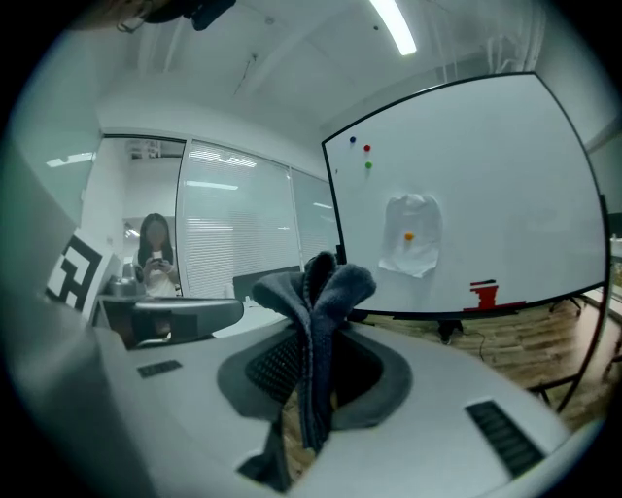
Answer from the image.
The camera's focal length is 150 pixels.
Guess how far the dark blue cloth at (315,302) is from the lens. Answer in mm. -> Somewhere near 95 millimetres.
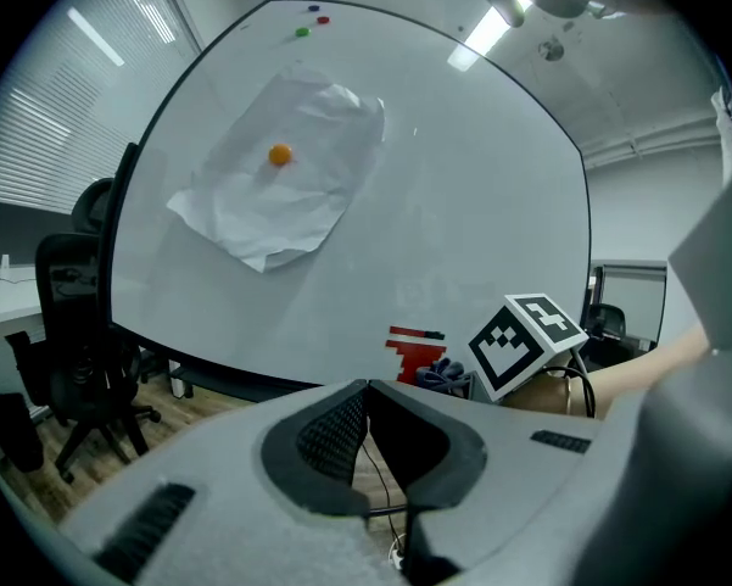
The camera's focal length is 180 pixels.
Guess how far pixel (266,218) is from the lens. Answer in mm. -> Somewhere near 198 millimetres.
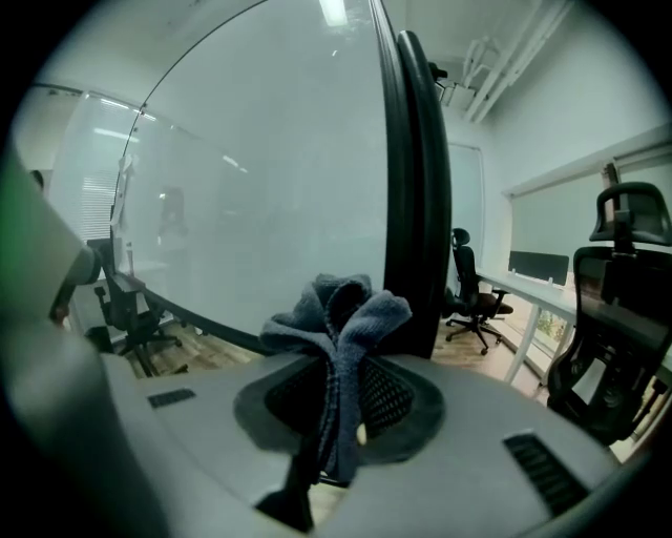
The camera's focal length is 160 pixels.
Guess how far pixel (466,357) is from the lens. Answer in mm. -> Somewhere near 1188 millimetres.
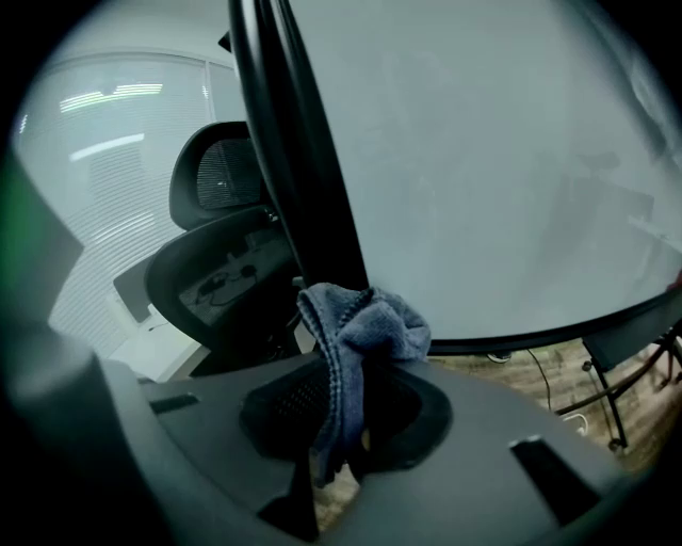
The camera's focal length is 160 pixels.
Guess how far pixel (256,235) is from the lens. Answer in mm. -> Somewhere near 275 millimetres.
